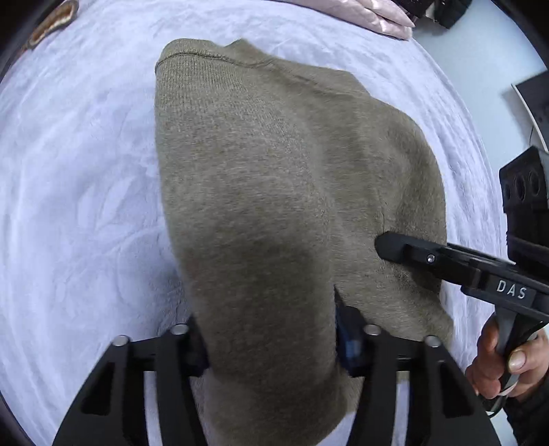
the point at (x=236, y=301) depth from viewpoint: 7.4cm
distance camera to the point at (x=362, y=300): 13.4cm
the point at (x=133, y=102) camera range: 13.7cm
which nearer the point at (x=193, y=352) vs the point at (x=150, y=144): the point at (x=193, y=352)
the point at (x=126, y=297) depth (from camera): 12.6cm
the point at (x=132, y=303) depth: 12.7cm
